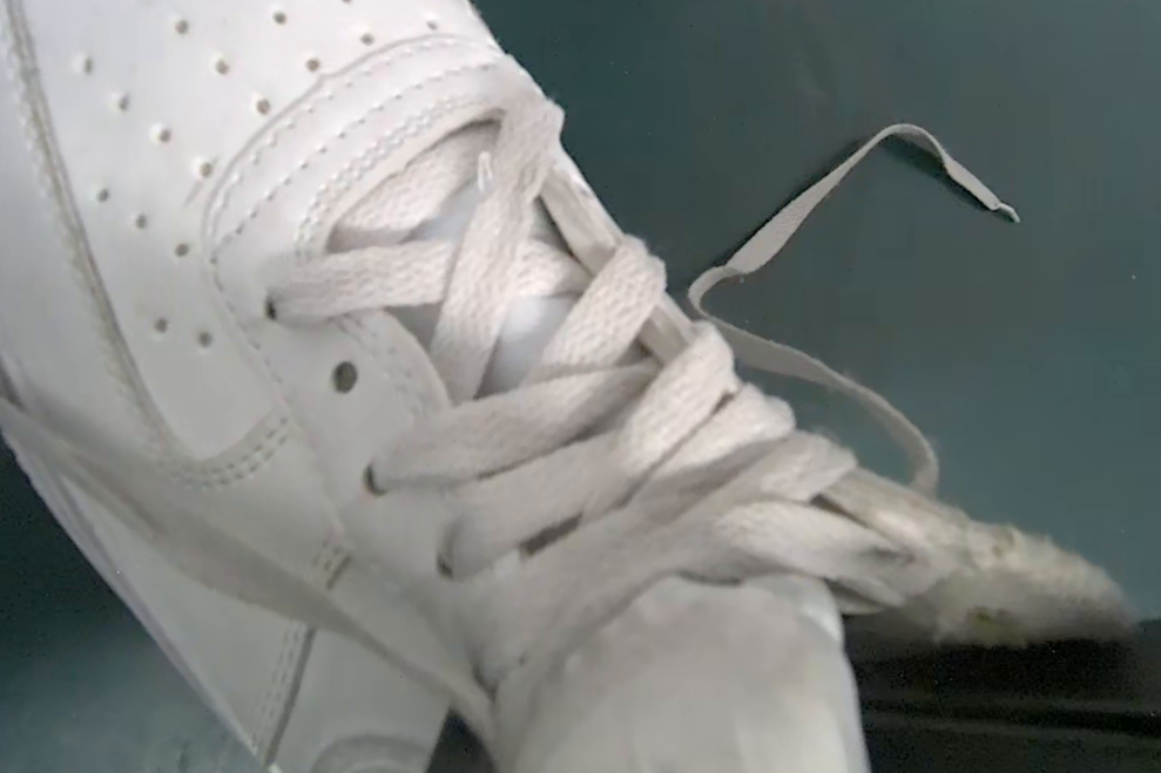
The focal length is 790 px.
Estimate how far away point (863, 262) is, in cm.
27.0
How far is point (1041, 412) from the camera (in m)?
0.318
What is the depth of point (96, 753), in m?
0.138
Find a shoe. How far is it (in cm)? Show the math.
Position in the image: (168, 100)
Edges: (160, 642), (590, 186)
Size in the image = √((590 − 160)² + (642 − 186)²) = 627 px
Physical size ≈ 8.3 cm
Depth = focal length × physical size ÷ size in the image = 790 × 8.3 ÷ 627 = 10.5 cm
